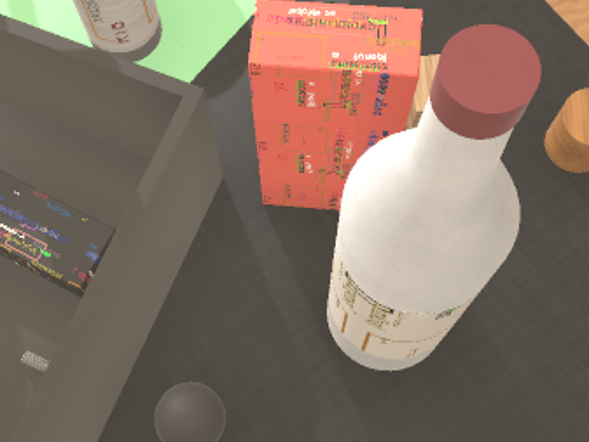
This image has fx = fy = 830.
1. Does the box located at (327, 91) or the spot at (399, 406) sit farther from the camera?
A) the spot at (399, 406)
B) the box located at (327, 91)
A)
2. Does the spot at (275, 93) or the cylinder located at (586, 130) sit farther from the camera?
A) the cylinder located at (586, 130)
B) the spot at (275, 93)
A)
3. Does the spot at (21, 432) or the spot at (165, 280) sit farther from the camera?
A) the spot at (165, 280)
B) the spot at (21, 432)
A)
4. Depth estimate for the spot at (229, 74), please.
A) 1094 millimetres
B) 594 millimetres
B)
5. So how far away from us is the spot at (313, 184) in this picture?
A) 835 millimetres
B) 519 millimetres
B)
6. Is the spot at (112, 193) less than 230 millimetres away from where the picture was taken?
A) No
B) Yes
A)
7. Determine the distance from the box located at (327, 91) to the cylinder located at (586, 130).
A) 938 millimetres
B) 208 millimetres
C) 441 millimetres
B)
